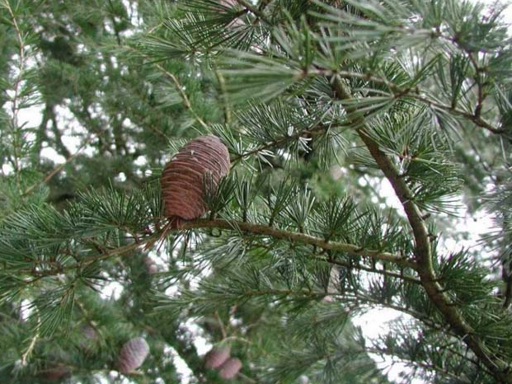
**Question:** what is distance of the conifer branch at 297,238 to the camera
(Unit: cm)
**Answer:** The camera is 87.3 cm from the conifer branch at 297,238.

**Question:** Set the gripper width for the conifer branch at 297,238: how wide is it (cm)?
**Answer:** Close to 0.8 cm.

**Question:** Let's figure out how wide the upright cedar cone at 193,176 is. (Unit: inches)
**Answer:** About 2.0 in, judging by the image.

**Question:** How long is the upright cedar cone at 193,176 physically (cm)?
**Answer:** I'd say 9.0 cm.

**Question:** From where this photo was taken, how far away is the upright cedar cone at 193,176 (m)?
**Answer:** Maybe 0.841 m.

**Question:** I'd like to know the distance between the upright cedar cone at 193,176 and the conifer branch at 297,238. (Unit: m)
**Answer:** About 0.123 m, straight-line.

